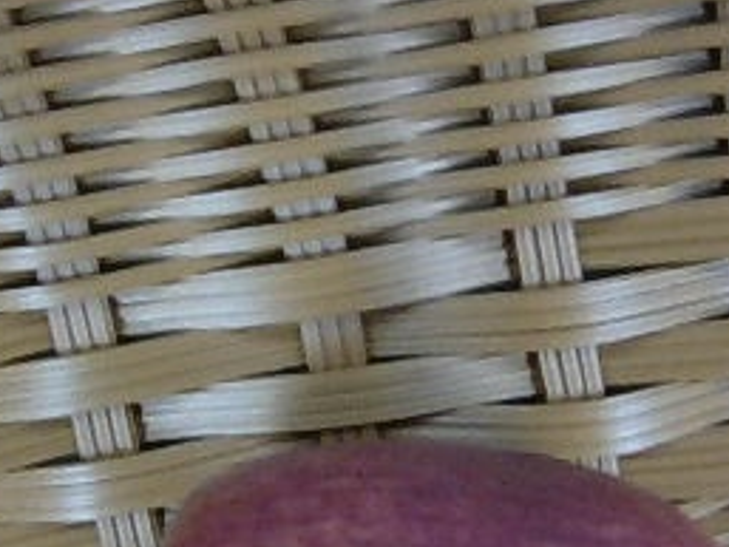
### does the point at (472, 7) sit further than 91 mm away from the lens
yes

### How far does the camera sit from the point at (202, 378)? [mm] Tell me briefly.
It's roughly 188 mm from the lens.

### depth of the point at (344, 508)
[mm] Tell me briefly.
Approximately 141 mm.

### What's the depth of the point at (645, 355) in this frame? [mm] Tell me briefly.
Approximately 187 mm.

### What distance separates the point at (293, 60) from the point at (46, 9)? [mm] Tell me briefly.
34 mm

### Can you tell how far the point at (160, 358) is from the camera? [mm] Tell me briefly.
About 187 mm from the camera.

### What depth does the camera see the point at (46, 9) at? [mm] Tell me briefly.
Estimated at 176 mm.

